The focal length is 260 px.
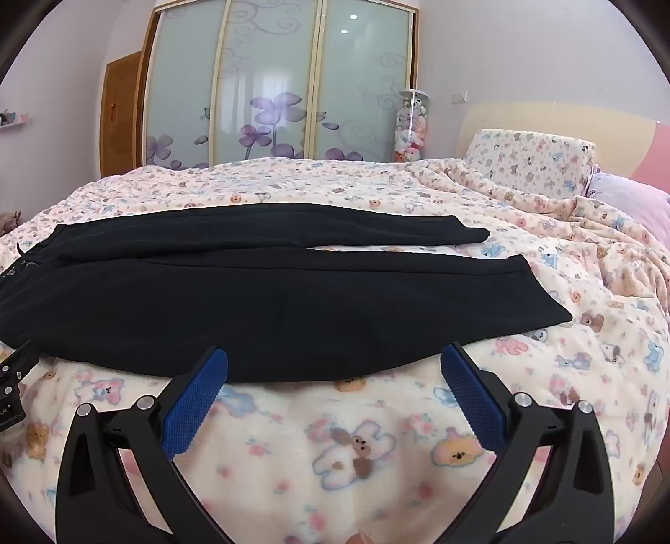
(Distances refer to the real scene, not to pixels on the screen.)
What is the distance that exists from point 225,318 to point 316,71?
7.577ft

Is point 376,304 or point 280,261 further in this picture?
point 280,261

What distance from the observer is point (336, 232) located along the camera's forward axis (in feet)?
1.204

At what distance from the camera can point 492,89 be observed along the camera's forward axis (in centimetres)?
102.9

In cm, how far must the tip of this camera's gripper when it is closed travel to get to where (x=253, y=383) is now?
6.8

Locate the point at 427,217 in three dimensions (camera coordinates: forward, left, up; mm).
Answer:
(486, -184, 109)

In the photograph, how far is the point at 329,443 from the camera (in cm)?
10.8

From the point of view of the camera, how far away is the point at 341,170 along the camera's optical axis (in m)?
1.069

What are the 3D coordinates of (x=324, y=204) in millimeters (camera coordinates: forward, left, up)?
(481, 20, 129)

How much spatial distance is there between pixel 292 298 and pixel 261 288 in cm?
3.4

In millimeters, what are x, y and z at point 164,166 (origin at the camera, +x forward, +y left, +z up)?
(1855, 1573, 974)

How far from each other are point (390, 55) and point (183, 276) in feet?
8.366

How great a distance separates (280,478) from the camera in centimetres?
8.5

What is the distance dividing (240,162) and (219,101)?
1.174m

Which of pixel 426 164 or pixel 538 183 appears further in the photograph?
pixel 426 164

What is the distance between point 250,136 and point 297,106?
18.66 inches

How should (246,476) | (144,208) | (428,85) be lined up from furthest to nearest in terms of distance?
1. (428,85)
2. (144,208)
3. (246,476)

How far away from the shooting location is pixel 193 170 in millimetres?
1041

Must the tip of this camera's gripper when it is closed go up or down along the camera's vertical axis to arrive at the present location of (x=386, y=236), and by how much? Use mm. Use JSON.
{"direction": "up", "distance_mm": 89}

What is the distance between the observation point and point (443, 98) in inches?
60.24

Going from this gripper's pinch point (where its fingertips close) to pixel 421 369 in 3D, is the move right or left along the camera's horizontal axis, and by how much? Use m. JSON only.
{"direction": "right", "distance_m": 0.058}

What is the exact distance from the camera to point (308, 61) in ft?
5.416

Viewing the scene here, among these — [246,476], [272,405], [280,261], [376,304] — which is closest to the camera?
[246,476]

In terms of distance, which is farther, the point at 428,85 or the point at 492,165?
the point at 428,85

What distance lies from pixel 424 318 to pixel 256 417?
0.151 meters

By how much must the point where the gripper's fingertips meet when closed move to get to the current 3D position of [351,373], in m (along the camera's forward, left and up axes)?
(0.034, -0.010, -0.031)

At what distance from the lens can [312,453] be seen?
101 mm
